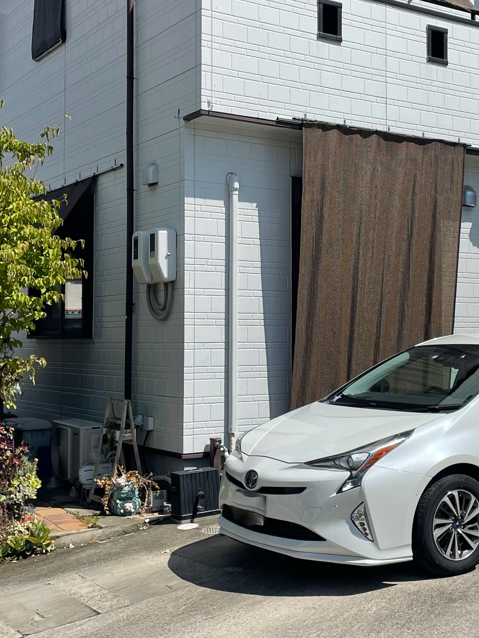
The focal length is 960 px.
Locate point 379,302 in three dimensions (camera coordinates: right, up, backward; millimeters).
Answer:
(1391, 163, -9528)

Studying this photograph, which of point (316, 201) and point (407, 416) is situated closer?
point (407, 416)

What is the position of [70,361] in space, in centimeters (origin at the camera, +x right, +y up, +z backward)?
(-194, -48, -1135)

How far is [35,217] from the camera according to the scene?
8335 millimetres

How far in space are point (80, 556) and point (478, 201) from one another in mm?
5927

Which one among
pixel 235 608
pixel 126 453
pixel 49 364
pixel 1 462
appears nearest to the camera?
pixel 235 608

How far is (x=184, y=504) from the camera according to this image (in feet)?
26.9

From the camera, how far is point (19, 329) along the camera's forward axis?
837cm

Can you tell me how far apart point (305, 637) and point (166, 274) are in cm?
419

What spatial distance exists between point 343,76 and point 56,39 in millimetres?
4164

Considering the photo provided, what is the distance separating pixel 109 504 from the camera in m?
8.72

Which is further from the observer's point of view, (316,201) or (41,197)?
(41,197)

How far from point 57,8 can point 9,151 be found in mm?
3593

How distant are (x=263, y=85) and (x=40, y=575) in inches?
186

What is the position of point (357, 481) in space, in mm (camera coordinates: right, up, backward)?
(706, -968, -5809)

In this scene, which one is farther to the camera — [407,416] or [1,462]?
[1,462]

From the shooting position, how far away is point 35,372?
33.5ft

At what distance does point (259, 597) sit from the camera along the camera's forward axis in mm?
5986

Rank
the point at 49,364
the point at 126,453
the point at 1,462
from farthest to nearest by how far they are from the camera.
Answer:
the point at 49,364 → the point at 126,453 → the point at 1,462

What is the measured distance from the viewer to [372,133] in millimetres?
9582

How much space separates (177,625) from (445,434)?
1954 millimetres

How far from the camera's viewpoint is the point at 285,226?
9.33 metres

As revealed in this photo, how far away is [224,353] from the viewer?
896 cm
